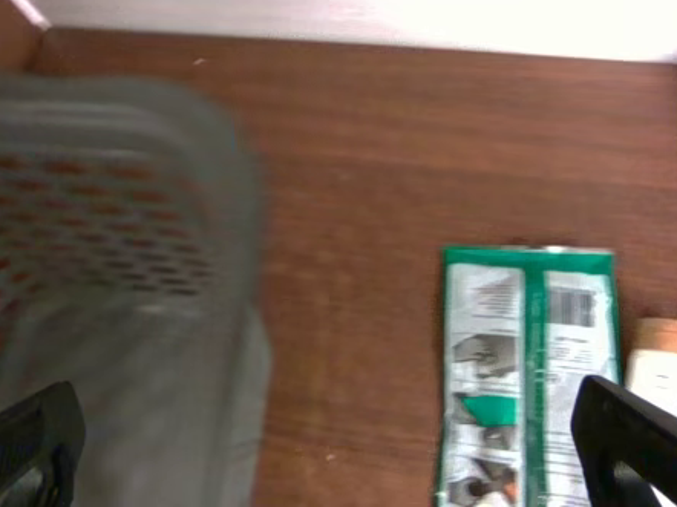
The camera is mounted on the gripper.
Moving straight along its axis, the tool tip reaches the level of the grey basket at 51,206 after 19.8 centimetres.
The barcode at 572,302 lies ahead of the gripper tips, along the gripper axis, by 27.6 centimetres.
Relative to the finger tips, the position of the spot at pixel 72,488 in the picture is lower.
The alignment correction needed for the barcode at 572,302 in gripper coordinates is 20.1 centimetres right and 16.3 centimetres down.
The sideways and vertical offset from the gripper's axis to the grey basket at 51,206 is 16.5 centimetres left and 4.2 centimetres down.
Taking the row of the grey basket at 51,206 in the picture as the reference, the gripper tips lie below it.
